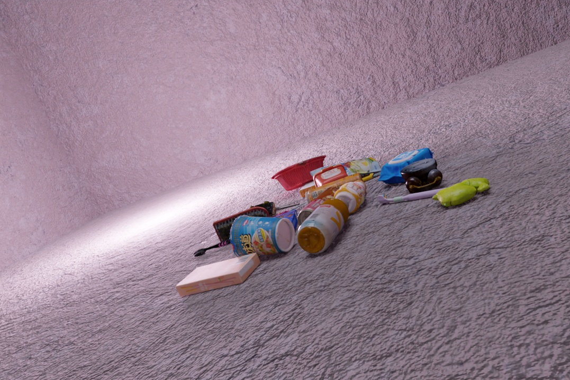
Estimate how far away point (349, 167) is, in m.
1.379
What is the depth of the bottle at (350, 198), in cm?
112.5
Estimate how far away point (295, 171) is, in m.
1.532
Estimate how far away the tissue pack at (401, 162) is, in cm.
122.8
